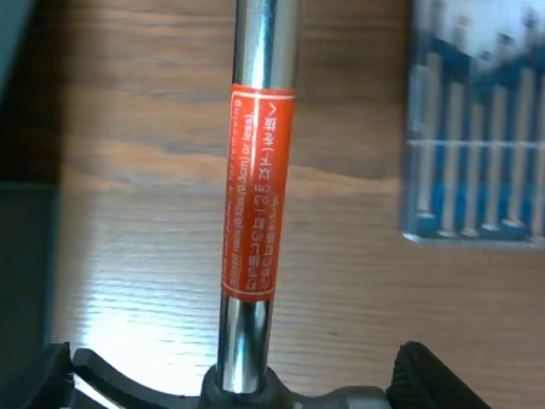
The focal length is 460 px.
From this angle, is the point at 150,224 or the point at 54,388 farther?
the point at 150,224

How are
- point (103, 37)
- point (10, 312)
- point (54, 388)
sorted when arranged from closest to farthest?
point (54, 388)
point (10, 312)
point (103, 37)

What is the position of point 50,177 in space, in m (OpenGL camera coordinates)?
(-0.114, 0.014, -0.224)

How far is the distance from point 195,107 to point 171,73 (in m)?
0.021

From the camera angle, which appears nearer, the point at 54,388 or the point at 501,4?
the point at 54,388

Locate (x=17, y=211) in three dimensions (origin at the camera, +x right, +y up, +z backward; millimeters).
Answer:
(-110, -3, -185)

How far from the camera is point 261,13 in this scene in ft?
0.216

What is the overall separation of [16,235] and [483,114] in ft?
0.708

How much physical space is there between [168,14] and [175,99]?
4.1 cm

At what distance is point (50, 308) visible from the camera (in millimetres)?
226

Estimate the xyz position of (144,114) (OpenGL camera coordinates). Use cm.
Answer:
(-6.4, 4.5, -22.6)

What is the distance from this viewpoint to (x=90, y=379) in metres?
0.082

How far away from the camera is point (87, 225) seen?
22.6 centimetres

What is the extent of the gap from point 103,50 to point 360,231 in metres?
0.156

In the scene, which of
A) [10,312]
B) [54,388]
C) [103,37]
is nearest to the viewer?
[54,388]

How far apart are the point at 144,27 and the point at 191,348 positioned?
164 mm

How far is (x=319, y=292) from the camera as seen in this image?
235 mm

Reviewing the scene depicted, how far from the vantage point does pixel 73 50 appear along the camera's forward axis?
0.222 meters

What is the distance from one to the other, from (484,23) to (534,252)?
0.109 meters

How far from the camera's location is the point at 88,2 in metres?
0.221

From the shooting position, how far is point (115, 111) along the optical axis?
8.85 inches

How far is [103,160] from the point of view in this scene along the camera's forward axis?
225mm

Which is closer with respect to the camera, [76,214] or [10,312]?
[10,312]
